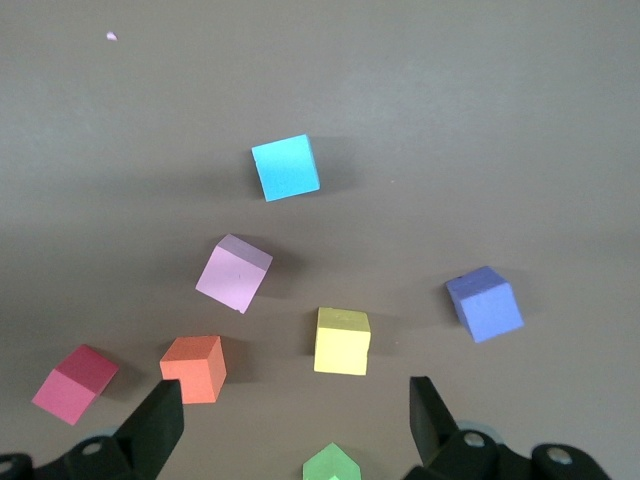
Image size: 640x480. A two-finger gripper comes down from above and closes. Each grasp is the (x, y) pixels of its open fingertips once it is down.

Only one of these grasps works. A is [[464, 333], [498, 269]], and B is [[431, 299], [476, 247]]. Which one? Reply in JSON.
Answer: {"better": "A", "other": "slips"}

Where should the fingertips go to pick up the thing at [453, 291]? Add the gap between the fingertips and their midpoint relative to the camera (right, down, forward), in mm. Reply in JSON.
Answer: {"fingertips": [[456, 327], [508, 277]], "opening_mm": 88, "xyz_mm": [195, 75, 472]}

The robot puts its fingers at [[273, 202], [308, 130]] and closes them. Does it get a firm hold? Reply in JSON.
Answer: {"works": true}

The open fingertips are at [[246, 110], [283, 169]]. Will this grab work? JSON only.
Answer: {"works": false, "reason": "finger_hits_object"}

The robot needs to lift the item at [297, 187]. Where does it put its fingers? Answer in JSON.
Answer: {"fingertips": [[254, 175], [323, 158]]}

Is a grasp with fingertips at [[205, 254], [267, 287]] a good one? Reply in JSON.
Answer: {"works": true}

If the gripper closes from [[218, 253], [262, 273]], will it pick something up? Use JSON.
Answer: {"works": false, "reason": "too_narrow"}

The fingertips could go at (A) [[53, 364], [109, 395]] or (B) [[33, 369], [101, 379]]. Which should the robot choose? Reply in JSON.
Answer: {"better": "A", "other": "finger_hits_object"}

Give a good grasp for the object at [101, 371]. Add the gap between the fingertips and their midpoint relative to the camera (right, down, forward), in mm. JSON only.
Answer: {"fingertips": [[51, 366], [105, 400]], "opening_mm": 81, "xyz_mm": [-322, 188, 509]}

